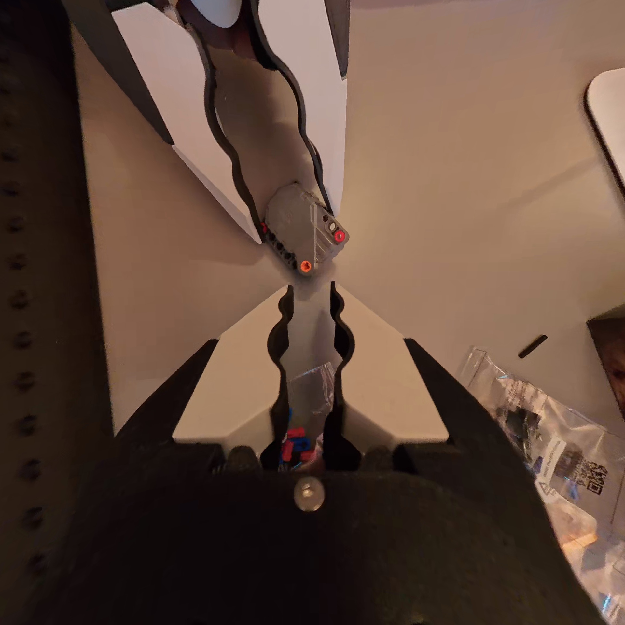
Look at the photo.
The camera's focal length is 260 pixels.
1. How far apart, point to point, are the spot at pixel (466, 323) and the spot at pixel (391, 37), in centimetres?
23.0 cm
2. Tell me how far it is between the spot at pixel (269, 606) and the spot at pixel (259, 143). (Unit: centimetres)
22.2 cm
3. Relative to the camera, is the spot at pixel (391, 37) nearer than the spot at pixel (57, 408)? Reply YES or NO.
NO
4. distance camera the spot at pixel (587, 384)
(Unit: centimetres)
17.8 cm
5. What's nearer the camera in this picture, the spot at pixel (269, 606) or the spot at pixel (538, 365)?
the spot at pixel (269, 606)
